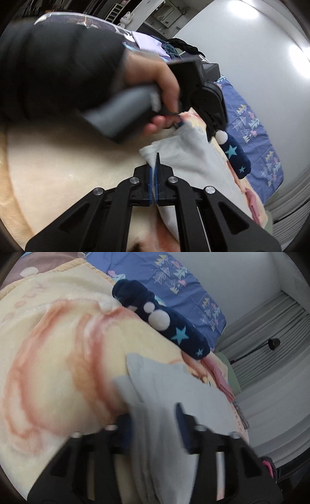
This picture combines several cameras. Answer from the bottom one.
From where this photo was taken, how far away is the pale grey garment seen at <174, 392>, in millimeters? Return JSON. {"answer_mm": 189}
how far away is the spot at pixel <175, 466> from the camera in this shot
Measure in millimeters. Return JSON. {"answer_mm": 99}
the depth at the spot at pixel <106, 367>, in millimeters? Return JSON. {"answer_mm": 132}
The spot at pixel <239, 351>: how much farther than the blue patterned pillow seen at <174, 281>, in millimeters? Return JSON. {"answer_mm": 522}
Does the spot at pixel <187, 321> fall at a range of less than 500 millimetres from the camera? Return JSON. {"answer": true}
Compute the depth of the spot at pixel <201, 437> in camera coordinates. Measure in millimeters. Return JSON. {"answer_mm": 68}
